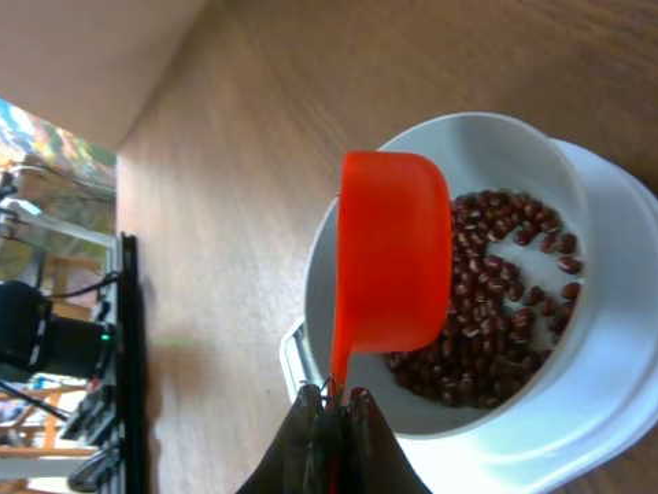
the camera and point column 71, row 77 less than 64 inches apart?
A) Yes B) No
A
the camera and point column 422, row 424 less than 10 inches apart?
A) Yes B) No
A
the camera and point column 490, row 471 less than 10 inches apart?
A) No B) Yes
B
the camera and point column 69, row 238 less than 140 inches apart?
A) No B) Yes
B
the camera and point column 291, row 52 less than 30 inches apart?
A) Yes B) No
A
the camera and point column 342, row 41 less than 10 inches apart?
A) No B) Yes
A
